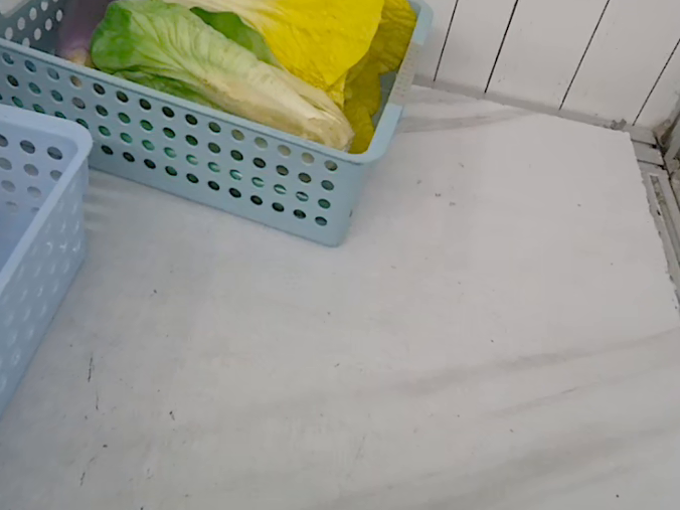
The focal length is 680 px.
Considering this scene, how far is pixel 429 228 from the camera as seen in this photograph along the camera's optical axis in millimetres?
492

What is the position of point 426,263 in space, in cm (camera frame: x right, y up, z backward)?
(6.1, -0.5, -46.9)

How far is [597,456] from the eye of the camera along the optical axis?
1.287ft

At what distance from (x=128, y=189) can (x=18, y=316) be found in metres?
0.147

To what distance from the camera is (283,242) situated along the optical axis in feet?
1.508

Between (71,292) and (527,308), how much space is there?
290 millimetres

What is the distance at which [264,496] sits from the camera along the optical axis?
1.144 ft

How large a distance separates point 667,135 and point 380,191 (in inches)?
12.82

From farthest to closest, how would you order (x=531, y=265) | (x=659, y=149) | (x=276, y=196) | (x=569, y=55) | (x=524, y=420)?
1. (x=659, y=149)
2. (x=569, y=55)
3. (x=531, y=265)
4. (x=276, y=196)
5. (x=524, y=420)

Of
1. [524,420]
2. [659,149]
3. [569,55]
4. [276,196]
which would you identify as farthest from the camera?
[659,149]

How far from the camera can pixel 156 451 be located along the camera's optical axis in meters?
0.356

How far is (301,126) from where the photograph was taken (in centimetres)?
42.3

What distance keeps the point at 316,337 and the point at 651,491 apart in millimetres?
213

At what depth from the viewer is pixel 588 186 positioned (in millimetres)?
557

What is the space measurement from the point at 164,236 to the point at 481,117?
11.84 inches

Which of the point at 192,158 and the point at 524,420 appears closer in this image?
the point at 524,420

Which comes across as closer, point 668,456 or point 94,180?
point 668,456

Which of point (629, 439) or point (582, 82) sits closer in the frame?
point (629, 439)

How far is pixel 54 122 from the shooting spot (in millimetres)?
375

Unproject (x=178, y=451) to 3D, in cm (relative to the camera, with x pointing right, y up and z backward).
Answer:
(-8.2, -9.3, -35.8)

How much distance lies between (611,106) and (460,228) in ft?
0.824

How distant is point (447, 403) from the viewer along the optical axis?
15.72 inches

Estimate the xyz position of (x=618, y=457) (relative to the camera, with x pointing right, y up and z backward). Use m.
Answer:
(0.166, -0.112, -0.394)
